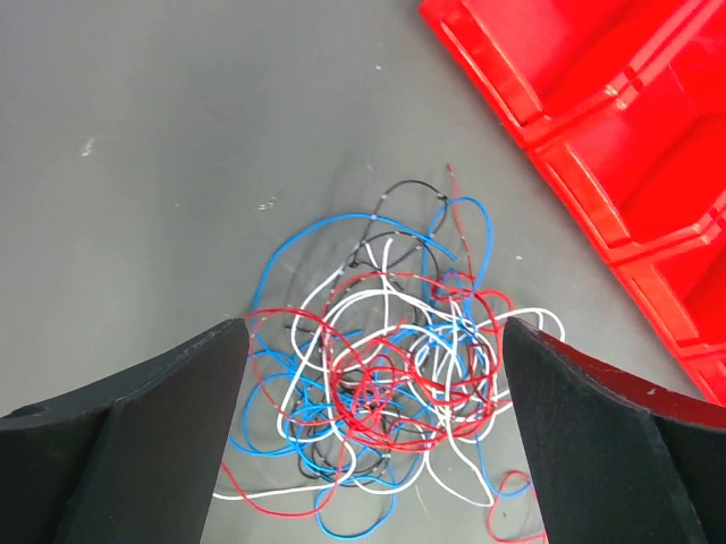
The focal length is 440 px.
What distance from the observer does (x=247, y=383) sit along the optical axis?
31.1 cm

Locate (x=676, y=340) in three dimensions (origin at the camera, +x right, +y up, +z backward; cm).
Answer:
(26.6, -5.9, -37.9)

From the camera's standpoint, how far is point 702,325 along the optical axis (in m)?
0.381

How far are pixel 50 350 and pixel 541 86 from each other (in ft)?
1.287

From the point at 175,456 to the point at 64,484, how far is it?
0.036 metres

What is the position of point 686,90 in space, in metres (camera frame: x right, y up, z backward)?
(0.276, 0.159, -0.380)

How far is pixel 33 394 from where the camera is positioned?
0.273 meters

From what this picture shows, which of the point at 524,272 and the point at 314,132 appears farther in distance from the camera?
the point at 524,272

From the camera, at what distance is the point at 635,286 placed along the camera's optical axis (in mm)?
359

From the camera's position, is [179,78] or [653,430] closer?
[653,430]

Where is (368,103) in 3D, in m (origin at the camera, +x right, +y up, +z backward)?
(-0.001, 0.118, -0.308)

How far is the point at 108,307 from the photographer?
0.279m

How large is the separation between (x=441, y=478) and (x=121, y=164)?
1.101ft

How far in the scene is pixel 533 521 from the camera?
16.02 inches

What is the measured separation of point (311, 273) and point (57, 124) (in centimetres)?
17.7

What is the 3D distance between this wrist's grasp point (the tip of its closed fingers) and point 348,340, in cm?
18.2

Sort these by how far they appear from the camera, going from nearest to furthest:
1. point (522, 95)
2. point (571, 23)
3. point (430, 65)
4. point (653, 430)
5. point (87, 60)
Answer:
point (653, 430), point (87, 60), point (522, 95), point (430, 65), point (571, 23)

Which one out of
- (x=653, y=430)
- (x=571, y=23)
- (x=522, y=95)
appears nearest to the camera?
(x=653, y=430)

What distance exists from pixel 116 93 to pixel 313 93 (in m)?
0.120

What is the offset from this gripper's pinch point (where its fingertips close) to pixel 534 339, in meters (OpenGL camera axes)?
(0.044, 0.001, 0.030)

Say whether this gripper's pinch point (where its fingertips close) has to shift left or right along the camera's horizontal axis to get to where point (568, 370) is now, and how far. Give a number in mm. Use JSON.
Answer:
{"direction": "right", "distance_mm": 43}

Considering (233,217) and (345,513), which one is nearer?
(233,217)

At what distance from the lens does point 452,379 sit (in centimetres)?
35.7

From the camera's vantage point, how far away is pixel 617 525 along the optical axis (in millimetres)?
79

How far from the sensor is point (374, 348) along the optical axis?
33.5cm

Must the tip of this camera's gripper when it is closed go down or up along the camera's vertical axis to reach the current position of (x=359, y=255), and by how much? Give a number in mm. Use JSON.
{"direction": "up", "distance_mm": 32}

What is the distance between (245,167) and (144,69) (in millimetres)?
81
